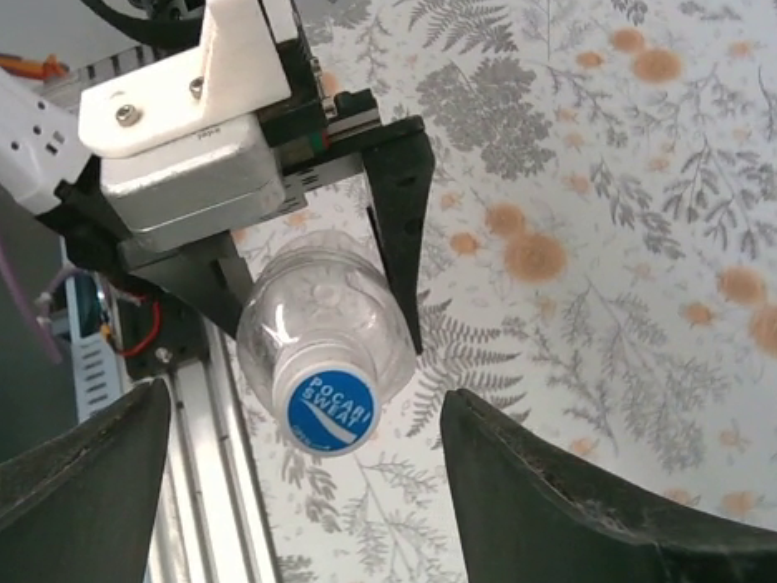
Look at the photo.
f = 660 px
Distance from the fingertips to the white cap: 3.0 cm.
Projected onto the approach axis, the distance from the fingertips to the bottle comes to 3.4 cm.
